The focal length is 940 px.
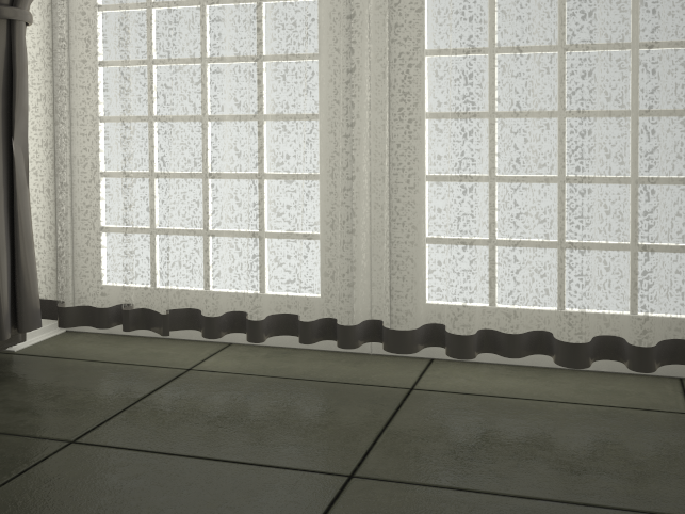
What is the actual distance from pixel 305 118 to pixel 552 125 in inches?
22.8

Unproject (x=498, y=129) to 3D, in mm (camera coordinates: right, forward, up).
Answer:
(362, 2213, 298)

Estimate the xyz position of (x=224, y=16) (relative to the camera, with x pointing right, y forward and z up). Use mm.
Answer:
(-294, 2292, 599)

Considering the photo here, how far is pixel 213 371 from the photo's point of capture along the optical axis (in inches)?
97.2

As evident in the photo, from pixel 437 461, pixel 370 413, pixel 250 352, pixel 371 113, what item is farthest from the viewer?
pixel 250 352

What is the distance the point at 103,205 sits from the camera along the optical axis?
2.46 metres

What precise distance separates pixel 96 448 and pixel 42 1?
1275mm

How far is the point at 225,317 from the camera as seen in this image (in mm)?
2439

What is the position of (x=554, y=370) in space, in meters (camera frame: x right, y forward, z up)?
(0.54, 2.52, -0.29)

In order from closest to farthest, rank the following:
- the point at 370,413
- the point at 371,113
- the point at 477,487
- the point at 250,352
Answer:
1. the point at 477,487
2. the point at 370,413
3. the point at 371,113
4. the point at 250,352

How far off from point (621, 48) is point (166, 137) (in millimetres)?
1125

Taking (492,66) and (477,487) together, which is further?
(492,66)

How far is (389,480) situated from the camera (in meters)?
1.76

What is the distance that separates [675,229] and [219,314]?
1096mm

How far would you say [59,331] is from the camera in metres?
2.89

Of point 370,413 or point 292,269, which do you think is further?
point 292,269

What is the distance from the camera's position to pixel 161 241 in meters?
2.42

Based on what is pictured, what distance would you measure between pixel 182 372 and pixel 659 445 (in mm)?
1147

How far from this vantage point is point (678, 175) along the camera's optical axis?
7.03 ft

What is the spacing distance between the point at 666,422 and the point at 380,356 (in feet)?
2.58

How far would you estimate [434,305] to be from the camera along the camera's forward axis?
2333mm

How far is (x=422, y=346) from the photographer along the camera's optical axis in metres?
2.32

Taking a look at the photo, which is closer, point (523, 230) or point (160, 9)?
point (523, 230)
